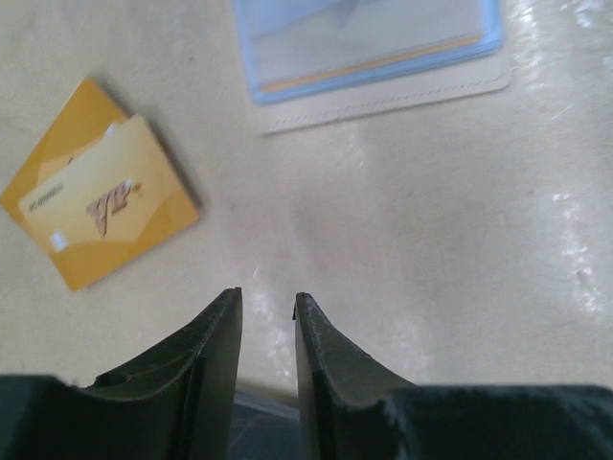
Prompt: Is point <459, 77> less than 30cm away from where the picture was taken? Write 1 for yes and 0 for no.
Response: 1

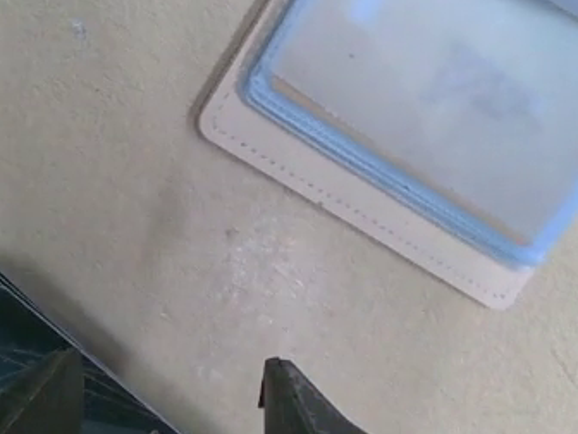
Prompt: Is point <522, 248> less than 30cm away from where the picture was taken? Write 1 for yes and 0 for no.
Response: 1

